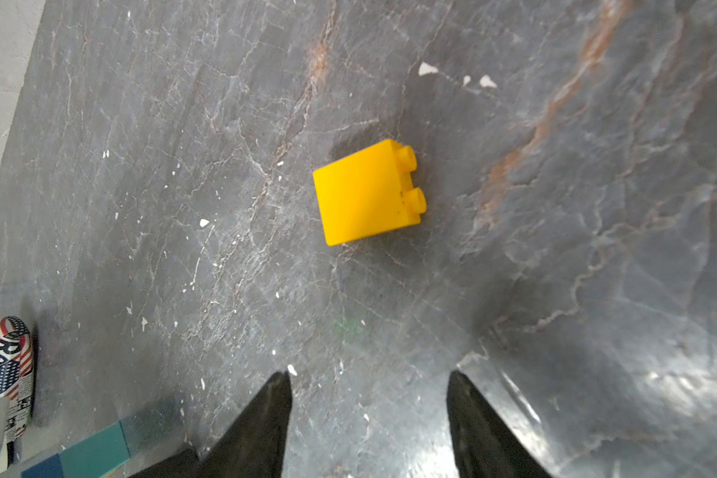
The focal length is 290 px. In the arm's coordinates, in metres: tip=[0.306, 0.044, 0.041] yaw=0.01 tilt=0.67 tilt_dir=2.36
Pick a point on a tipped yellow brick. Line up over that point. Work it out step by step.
Tipped yellow brick: at (367, 193)
Spot straight below the gripper: (410, 347)
Offset right in the image ≈ -0.012 m
Offset up in the image ≈ 0.060 m
Image right, in the arm's axes = (cos(yaw), sin(yaw)) = (cos(0.01), sin(0.01)) = (1.000, 0.010)
Image up, in the arm's axes = (-sin(yaw), cos(yaw)) = (-0.010, 1.000)
Move = offset right · image right + offset up · image up = -0.012 · (1.000, 0.010) + 0.060 · (-0.010, 1.000) = (-0.013, 0.060) m
New position = tip + move = (0.306, 0.044) + (-0.013, 0.060) = (0.293, 0.104) m
Length of the move = √((-0.013)² + 0.060²) = 0.061 m
Lined up before the move (within 0.02 m)? 0.061 ≥ 0.02, so no
